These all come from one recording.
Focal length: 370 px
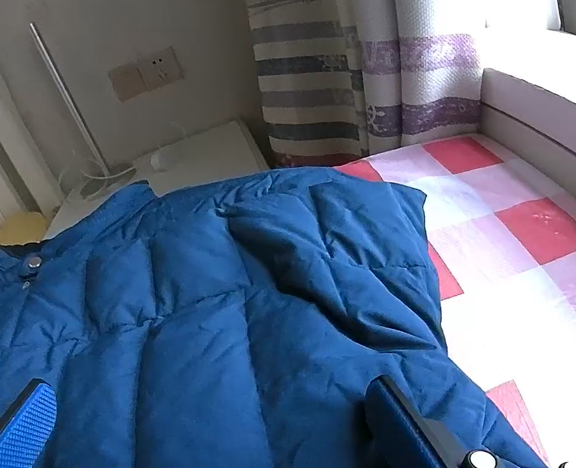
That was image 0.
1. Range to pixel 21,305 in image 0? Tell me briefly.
I'd estimate 20.4 cm.
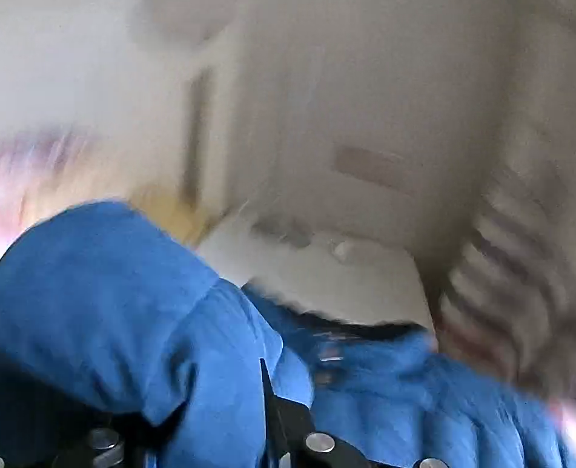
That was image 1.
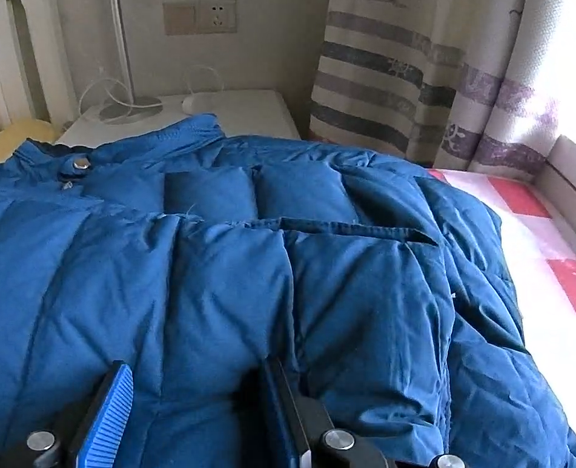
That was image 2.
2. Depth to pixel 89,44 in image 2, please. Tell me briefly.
Somewhere near 75.2 cm.
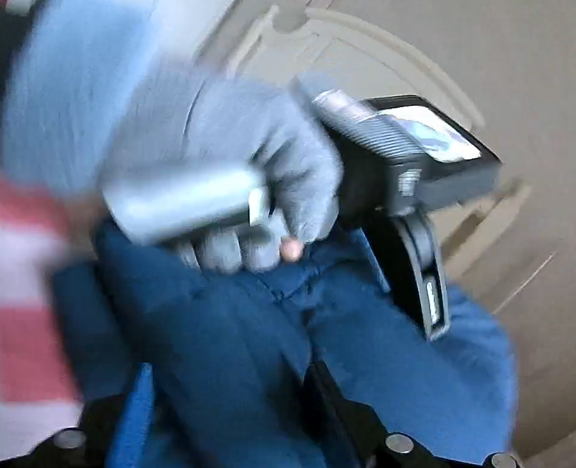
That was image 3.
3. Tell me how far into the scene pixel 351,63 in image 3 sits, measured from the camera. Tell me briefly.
Estimated at 142.2 cm.
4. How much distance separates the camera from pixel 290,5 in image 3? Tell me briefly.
Estimated at 163.6 cm.
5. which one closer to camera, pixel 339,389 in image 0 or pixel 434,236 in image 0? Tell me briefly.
That would be pixel 339,389 in image 0.
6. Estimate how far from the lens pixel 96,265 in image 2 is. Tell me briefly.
Roughly 12.7 cm.
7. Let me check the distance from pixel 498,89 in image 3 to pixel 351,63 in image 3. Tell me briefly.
Looks like 60.3 cm.
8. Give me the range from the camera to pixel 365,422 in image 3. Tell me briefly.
Looks like 8.9 cm.
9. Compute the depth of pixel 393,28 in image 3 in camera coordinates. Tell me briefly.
Maybe 133.0 cm.
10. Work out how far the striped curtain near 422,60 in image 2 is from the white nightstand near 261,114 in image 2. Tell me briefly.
It comes to 37.7 cm.
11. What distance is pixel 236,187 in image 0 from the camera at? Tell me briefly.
About 25.3 cm.
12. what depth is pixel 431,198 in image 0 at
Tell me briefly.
It's roughly 24.2 cm from the lens.
